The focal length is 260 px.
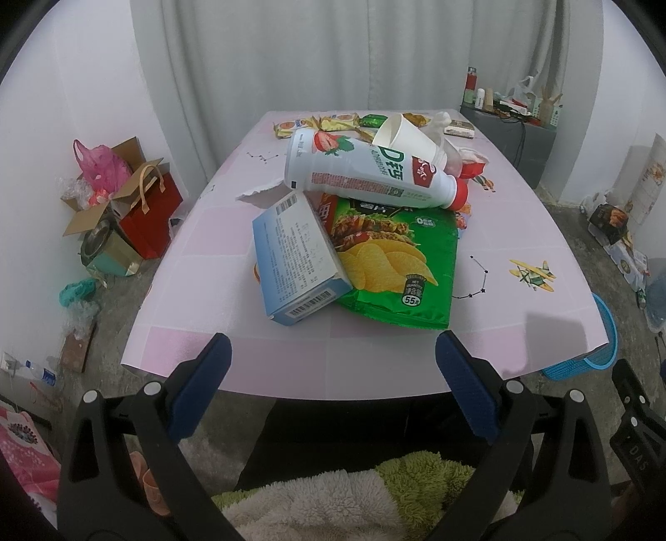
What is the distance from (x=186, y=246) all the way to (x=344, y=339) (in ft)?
0.81

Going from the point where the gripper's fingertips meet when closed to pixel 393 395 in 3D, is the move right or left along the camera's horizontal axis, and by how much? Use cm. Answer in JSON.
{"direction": "right", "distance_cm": 4.7}

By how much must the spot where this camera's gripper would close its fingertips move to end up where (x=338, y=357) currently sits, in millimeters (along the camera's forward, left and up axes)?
(77, -4, -44)

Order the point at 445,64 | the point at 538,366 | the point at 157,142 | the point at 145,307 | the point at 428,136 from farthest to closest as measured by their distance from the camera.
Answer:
the point at 157,142
the point at 445,64
the point at 428,136
the point at 145,307
the point at 538,366

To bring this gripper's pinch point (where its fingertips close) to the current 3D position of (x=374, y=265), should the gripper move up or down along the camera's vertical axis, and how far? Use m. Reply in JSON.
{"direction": "up", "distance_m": 0.034}

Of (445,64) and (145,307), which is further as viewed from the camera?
(445,64)

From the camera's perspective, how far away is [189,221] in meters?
0.34

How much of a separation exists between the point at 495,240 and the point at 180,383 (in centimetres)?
34.0

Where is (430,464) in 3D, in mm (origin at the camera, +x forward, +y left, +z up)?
(149, -78, -161)

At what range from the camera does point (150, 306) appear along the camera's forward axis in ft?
0.81

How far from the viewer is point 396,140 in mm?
263

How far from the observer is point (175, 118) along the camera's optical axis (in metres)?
0.88

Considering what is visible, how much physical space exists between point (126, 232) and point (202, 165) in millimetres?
555

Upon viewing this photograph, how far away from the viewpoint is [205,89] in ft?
2.80

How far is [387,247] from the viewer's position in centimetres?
22.2

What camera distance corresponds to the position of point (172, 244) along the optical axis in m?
0.31

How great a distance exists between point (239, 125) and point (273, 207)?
1.02 metres

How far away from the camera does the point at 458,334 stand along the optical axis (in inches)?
8.25

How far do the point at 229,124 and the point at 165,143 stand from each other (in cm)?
31.5

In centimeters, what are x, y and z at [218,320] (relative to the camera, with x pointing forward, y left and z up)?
(23.5, 11.6, -5.6)

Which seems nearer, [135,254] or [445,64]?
[445,64]

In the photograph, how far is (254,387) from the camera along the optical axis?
0.19 metres

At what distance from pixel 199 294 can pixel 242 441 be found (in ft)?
1.80

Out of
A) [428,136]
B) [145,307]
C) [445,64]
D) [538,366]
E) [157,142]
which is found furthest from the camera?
[157,142]

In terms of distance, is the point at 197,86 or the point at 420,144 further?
the point at 197,86

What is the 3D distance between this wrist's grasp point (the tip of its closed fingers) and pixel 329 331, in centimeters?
9.7

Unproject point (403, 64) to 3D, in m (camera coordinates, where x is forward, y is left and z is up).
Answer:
(0.787, -0.288, 0.829)
